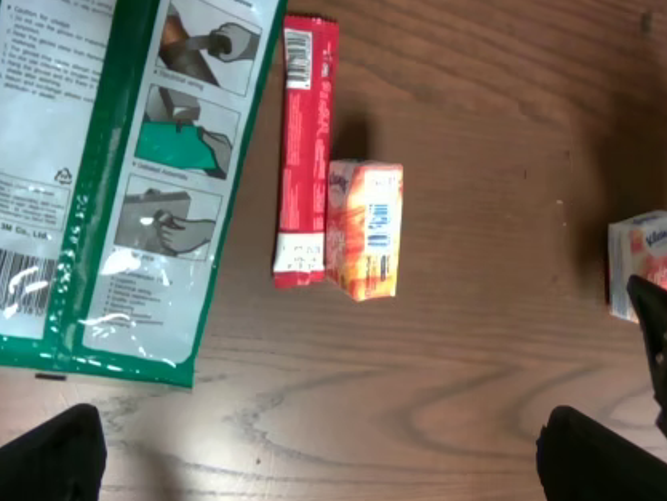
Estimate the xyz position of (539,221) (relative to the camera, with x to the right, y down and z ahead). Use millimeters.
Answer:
(149, -21, 380)

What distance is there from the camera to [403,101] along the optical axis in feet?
1.074

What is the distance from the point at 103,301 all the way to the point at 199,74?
13.2 cm

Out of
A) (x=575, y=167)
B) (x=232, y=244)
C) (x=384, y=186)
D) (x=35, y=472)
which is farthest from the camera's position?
(x=575, y=167)

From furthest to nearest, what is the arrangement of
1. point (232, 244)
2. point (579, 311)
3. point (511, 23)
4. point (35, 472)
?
point (579, 311)
point (511, 23)
point (232, 244)
point (35, 472)

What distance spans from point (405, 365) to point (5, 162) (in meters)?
0.273

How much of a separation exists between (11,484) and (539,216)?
37.1cm

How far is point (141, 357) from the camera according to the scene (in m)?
0.292

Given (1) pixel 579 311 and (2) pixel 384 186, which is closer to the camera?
(2) pixel 384 186

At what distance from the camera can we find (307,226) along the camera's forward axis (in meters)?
0.311

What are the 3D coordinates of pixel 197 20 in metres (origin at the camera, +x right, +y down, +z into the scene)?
(-0.070, -0.119, 0.264)

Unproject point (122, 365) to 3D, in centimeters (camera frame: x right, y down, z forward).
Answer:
(-12.0, 6.5, 28.9)

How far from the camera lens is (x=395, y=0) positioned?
313 mm

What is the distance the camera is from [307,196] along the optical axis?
30.7 centimetres

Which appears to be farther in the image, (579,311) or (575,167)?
(579,311)

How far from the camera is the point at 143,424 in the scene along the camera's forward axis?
31.5 centimetres

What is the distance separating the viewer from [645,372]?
0.448 meters

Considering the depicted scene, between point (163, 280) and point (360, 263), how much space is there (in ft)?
0.358

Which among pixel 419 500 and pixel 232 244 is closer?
pixel 232 244

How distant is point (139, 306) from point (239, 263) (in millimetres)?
63

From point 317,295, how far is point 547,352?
7.80 inches

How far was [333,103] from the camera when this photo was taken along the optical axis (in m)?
0.309

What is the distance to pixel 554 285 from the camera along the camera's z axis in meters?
0.396
